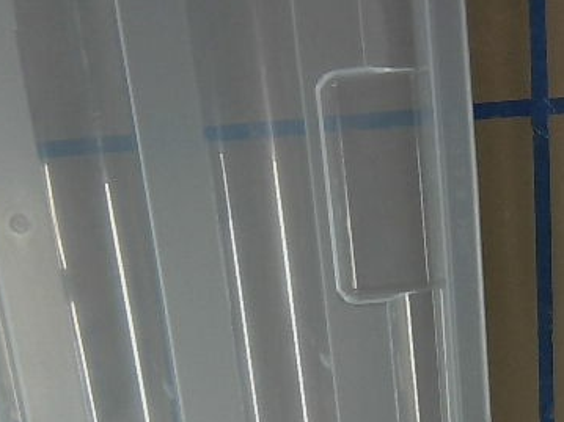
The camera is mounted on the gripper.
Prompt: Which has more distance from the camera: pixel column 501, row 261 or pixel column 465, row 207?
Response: pixel column 501, row 261

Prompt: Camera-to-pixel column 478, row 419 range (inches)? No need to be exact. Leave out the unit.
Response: 12

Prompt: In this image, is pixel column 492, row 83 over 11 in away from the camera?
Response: yep

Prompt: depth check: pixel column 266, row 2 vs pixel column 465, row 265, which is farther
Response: pixel column 266, row 2

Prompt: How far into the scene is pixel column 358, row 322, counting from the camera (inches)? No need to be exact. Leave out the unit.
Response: 18

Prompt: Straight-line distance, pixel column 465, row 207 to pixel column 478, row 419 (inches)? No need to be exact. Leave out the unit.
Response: 4

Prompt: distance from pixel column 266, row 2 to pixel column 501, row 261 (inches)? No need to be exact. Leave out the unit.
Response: 8

